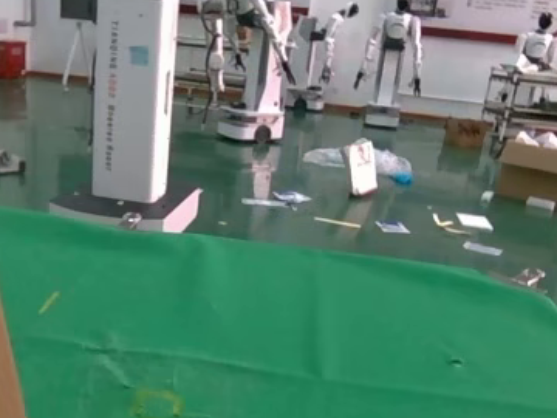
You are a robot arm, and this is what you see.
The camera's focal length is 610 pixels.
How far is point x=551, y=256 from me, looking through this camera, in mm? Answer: Roughly 3358 mm from the viewpoint.
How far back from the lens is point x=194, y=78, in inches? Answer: That's 240.1 in.
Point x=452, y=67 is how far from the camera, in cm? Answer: The depth is 636.7 cm.
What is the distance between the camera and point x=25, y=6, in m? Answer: It's about 6.266 m away.
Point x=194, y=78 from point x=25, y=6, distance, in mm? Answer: They're about 1990 mm apart.
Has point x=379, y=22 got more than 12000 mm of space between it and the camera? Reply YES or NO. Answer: NO
